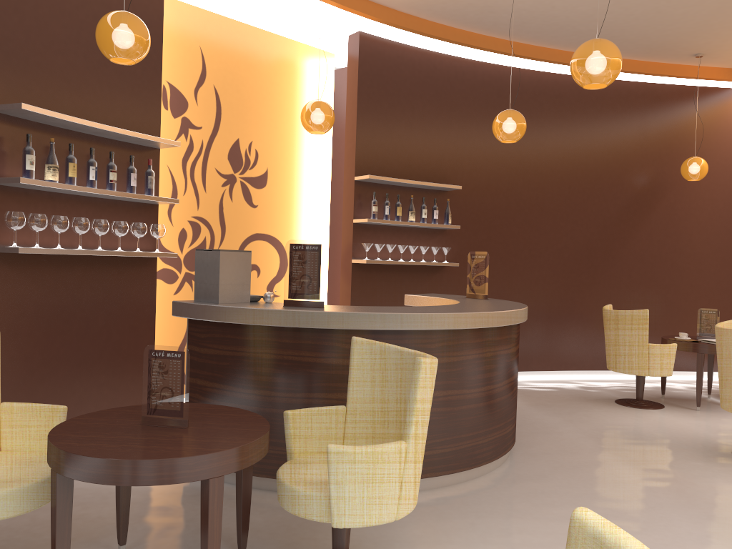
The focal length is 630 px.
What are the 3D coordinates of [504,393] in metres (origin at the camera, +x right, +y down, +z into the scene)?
(0.95, 0.81, 4.33)

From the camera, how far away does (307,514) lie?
2.55m

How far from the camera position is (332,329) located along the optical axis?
3.70 m

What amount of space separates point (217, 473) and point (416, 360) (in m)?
0.87

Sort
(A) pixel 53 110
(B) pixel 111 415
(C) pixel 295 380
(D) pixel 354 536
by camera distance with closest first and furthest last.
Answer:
(B) pixel 111 415, (D) pixel 354 536, (C) pixel 295 380, (A) pixel 53 110

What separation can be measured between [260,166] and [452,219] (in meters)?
2.29

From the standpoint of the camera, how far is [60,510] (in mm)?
2334

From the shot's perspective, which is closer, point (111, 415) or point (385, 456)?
point (385, 456)

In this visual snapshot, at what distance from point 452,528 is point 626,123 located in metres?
6.41

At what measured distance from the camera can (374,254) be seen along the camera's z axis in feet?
22.5

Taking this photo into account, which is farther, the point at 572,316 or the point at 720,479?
the point at 572,316

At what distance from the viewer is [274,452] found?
3.75 meters

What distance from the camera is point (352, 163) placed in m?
6.68

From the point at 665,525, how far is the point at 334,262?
5.17 metres

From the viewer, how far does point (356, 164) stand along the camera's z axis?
666 cm

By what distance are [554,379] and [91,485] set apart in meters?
5.71

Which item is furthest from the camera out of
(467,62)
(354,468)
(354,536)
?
(467,62)

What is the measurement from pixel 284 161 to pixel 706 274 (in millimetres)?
5627

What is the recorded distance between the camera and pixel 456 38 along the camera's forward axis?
6997mm

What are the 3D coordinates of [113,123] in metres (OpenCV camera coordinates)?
(-1.88, -1.13, 4.72)

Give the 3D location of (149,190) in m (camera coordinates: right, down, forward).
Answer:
(-1.65, -0.64, 4.84)

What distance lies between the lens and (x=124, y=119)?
4807mm

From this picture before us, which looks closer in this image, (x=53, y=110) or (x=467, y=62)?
(x=53, y=110)
